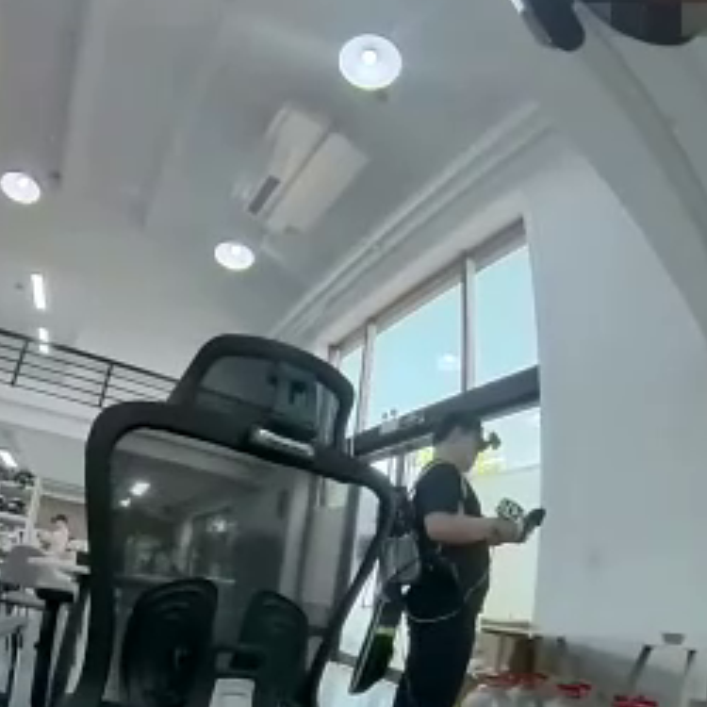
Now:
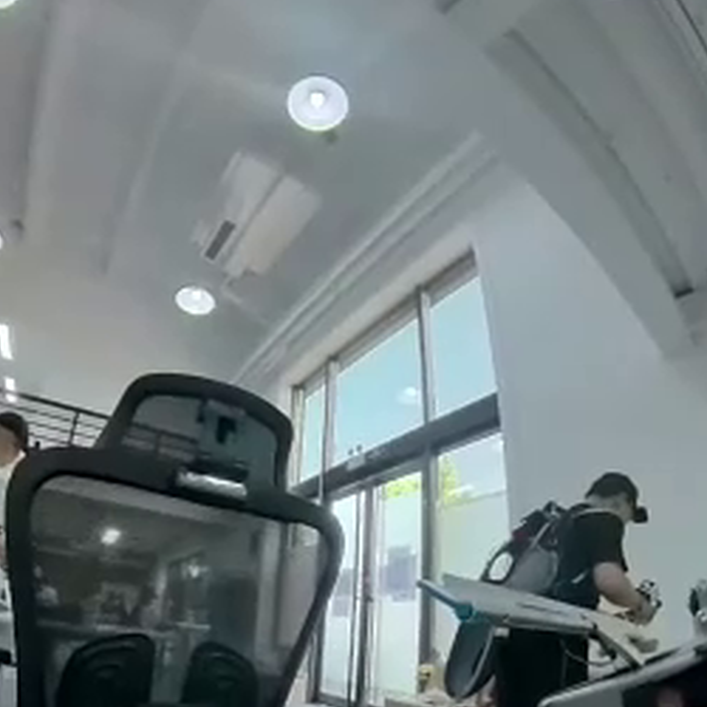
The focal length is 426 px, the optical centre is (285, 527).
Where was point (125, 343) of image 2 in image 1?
[162, 296]
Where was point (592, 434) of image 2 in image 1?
[631, 417]
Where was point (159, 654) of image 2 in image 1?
[221, 599]
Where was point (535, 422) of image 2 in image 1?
[575, 400]
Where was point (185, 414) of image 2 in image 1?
[256, 375]
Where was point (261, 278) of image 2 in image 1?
[303, 235]
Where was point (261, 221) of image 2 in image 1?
[306, 177]
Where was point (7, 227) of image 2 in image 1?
[45, 178]
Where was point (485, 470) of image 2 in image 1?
[520, 443]
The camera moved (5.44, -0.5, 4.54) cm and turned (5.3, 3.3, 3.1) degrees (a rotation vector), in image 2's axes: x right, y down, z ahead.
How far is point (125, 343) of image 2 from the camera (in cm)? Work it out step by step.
In image 1: (162, 296)
Lens distortion: too large to triangulate
Estimated depth ≈ 544.9 cm
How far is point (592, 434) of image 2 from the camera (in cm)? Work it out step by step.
In image 1: (631, 417)
Lens distortion: too large to triangulate
Estimated depth ≈ 217.0 cm
